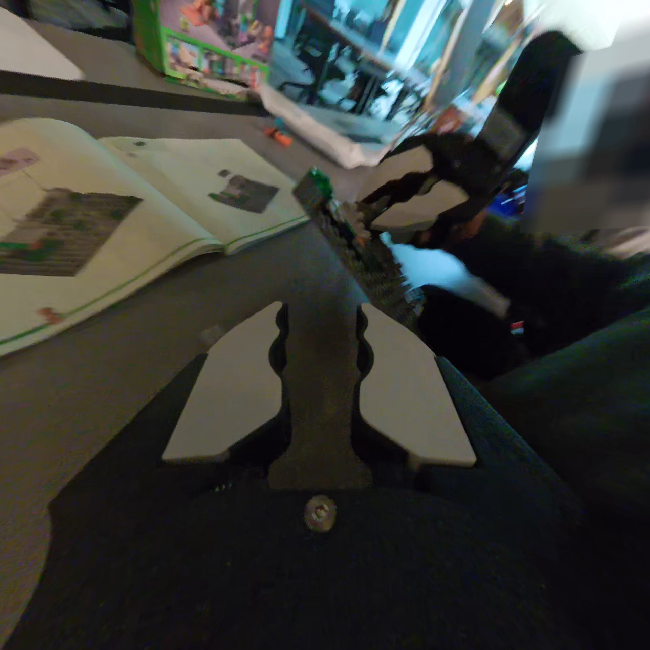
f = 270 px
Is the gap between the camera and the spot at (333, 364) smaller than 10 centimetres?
No.
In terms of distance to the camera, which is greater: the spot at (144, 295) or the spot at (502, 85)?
The spot at (502, 85).
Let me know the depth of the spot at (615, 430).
Around 17.1 centimetres.
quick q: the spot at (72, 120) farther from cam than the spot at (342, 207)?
Yes.
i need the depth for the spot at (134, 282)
Around 18.9 centimetres.
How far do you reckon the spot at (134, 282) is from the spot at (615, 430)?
Around 32.9 centimetres.
